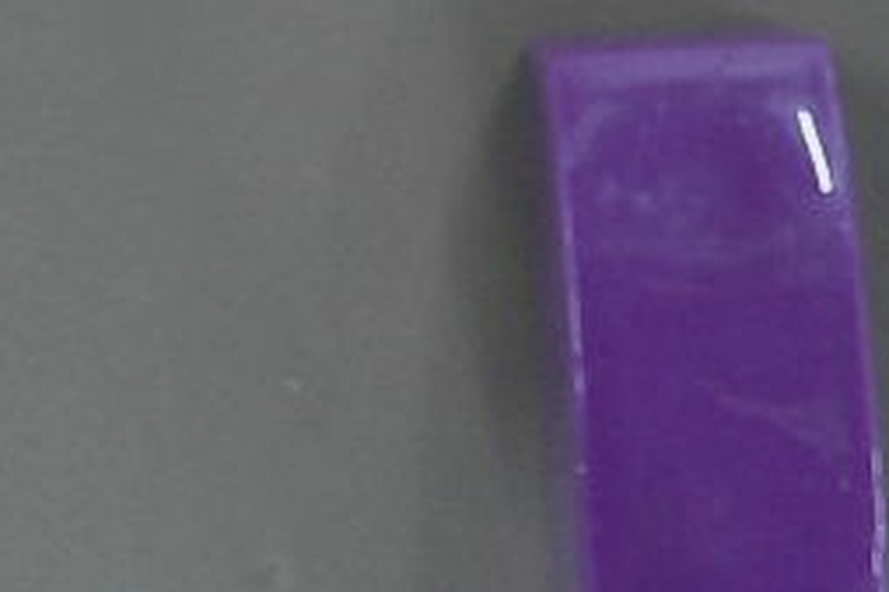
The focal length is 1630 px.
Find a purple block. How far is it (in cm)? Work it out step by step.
Pixel: (705, 218)
Opposite edges: (570, 508), (877, 482)
Size in the image = √((877 - 570)² + (508 - 482)²) = 308 px
Real size ≈ 3.1 cm
Distance = focal length × real size / size in the image = 1630 × 3.1 / 308 = 16.4 cm
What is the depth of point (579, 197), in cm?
16.5
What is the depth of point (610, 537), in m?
0.16
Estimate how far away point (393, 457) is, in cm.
19.5
